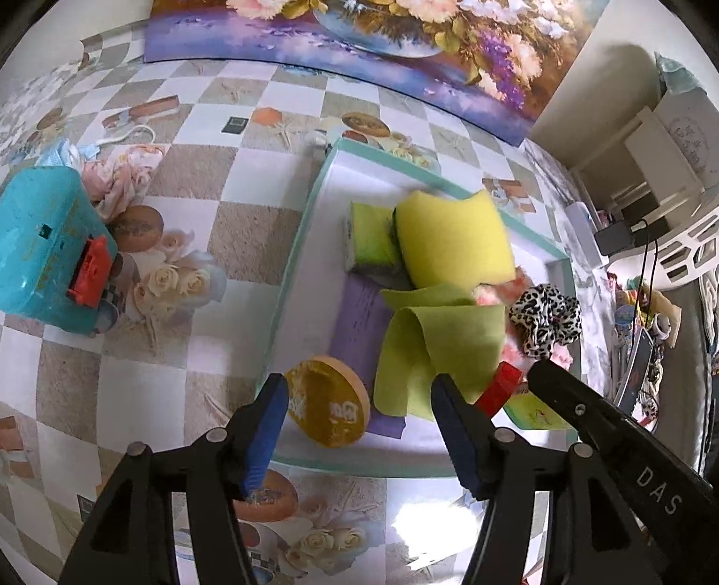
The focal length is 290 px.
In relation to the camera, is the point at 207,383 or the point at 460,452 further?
the point at 207,383

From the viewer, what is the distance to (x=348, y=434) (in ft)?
0.402

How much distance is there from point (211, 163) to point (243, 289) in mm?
117

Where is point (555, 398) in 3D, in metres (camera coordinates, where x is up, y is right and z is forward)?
(-0.049, 0.092, 0.105)

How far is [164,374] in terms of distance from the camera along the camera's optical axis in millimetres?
143

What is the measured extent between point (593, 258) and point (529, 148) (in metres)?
0.232

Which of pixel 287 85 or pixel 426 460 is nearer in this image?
pixel 426 460

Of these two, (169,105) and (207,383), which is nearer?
(207,383)

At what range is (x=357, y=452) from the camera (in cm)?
16.6

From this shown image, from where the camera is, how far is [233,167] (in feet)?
0.671

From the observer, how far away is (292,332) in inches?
6.99

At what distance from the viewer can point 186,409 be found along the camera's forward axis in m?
0.141

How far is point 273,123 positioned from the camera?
0.765 ft

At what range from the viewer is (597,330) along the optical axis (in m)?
0.317

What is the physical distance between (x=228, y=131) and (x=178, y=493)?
28.9 centimetres

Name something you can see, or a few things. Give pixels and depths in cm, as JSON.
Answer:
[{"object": "green-rimmed tray", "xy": [312, 205], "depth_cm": 19.7}, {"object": "glossy gold disc", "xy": [327, 402], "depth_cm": 12.5}]

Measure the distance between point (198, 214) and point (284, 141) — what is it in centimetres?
10.4

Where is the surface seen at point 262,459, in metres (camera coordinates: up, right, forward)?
(-0.052, -0.031, 0.076)
